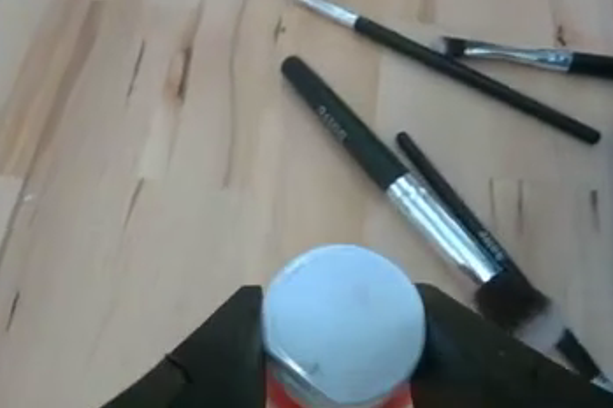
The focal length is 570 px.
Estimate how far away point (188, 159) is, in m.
0.220
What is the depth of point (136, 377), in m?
0.187
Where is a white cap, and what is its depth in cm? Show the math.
Location: (341, 306)
Edge pixels: (283, 269), (411, 373)
Size in pixels = sqrt((411 - 283)**2 + (373 - 269)**2) = 165 px
Actual size ~ 2.6 cm
Depth = focal length * actual size / size in pixels = 570 * 2.6 / 165 = 9.0 cm
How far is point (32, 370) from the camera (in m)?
0.189
